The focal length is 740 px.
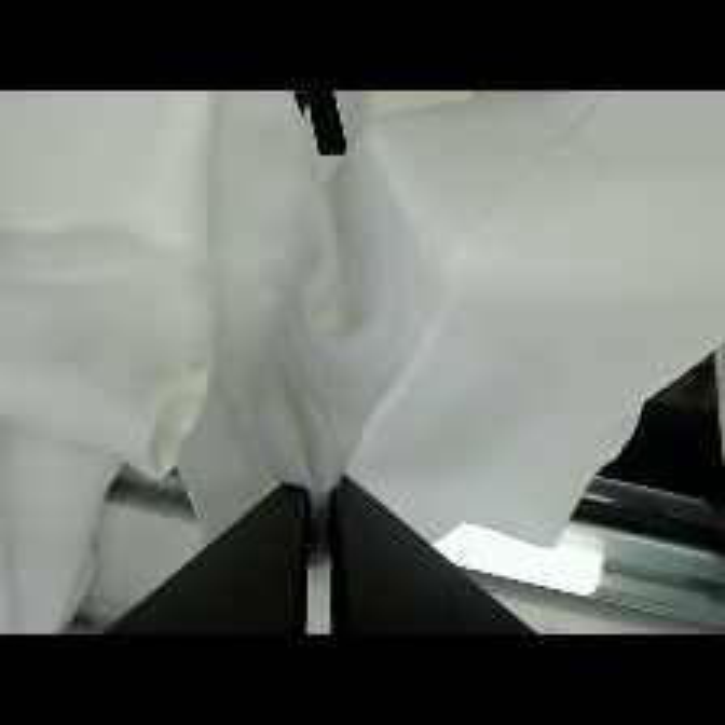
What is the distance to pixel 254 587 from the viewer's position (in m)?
0.13

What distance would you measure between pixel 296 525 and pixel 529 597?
24.4cm

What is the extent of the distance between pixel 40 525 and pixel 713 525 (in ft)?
1.10

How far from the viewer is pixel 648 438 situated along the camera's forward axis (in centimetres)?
33.3

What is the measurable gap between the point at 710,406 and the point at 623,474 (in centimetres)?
4.7

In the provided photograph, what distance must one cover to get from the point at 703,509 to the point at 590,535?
0.05m

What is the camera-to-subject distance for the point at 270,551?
0.15m

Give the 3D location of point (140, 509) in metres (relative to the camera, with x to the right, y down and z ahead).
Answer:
(-0.094, 0.059, 0.400)

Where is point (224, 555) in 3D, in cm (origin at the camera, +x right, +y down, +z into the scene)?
(-1.7, 3.0, 14.3)

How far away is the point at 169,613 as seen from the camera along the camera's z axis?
0.412 ft

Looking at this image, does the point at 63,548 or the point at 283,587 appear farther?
the point at 63,548

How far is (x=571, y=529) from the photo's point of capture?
0.35 metres

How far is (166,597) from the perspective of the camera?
12.5 centimetres

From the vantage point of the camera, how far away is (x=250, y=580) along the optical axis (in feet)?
0.44

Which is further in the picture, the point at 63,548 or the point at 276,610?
the point at 63,548

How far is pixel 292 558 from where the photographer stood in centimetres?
14.7

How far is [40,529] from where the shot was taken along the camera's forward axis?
402mm

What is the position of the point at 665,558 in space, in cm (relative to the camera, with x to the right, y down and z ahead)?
(16.5, 7.4, 34.9)

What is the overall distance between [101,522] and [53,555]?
0.03m
